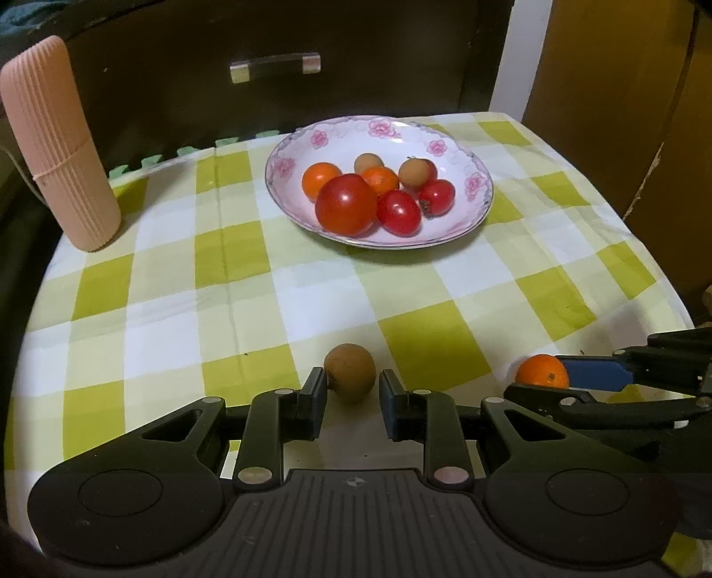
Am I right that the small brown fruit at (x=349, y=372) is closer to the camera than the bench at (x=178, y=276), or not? yes
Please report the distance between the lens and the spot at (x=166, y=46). 20.9 cm
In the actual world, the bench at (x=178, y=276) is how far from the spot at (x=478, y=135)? 34.1 cm
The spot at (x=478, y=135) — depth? 33.4 cm
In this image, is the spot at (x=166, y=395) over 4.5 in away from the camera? yes
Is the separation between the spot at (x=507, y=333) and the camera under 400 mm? yes
